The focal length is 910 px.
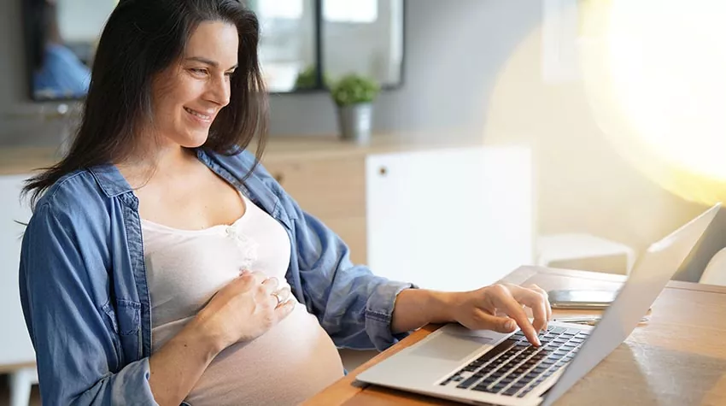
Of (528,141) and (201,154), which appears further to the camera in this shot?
(528,141)

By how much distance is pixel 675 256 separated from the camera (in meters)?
1.15

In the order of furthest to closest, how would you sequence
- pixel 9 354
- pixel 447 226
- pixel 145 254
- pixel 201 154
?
pixel 447 226 → pixel 9 354 → pixel 201 154 → pixel 145 254

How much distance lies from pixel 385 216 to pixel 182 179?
1735 millimetres

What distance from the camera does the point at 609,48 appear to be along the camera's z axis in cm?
336

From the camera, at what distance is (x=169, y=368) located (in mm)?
1288

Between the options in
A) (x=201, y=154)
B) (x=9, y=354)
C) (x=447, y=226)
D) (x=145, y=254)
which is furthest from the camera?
(x=447, y=226)

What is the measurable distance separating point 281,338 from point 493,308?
35cm

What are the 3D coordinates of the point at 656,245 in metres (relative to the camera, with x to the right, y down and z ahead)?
(0.32, 0.05, 0.98)

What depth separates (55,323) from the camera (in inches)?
49.4

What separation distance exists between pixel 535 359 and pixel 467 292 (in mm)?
209

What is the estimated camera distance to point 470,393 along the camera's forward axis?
103 centimetres

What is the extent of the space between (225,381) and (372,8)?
96.7 inches

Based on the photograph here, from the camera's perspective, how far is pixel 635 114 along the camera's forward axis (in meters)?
3.26

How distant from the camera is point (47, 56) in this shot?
10.4ft

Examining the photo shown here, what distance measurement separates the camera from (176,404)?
4.25 feet

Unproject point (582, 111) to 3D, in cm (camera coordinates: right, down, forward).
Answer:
(85, -35, 351)

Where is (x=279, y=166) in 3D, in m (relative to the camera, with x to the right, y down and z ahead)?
(-0.28, -0.12, 3.03)

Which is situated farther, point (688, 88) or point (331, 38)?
point (331, 38)

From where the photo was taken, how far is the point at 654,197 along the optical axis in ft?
10.6

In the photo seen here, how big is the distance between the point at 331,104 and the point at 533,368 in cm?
259

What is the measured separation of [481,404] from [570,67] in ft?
8.95

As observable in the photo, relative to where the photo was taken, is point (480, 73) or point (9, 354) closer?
point (9, 354)
